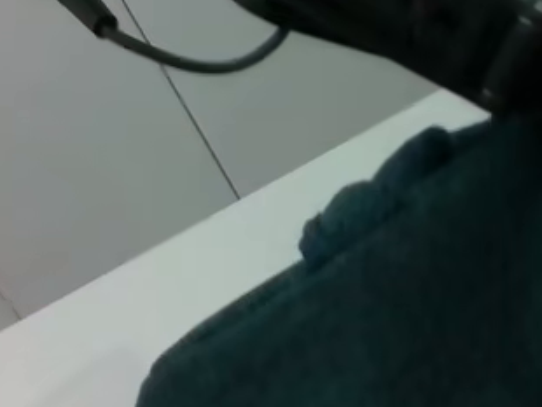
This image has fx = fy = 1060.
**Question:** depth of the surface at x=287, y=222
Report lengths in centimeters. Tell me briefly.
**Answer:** 62.5 centimeters, roughly.

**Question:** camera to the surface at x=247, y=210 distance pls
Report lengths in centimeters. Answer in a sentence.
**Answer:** I'd say 65.9 centimeters.

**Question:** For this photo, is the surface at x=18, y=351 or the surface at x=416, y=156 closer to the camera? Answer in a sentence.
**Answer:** The surface at x=416, y=156 is the nearer one.

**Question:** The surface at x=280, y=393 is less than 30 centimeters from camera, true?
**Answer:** Yes.

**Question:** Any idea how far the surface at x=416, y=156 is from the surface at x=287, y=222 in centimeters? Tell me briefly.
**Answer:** Straight line: 39.3 centimeters.

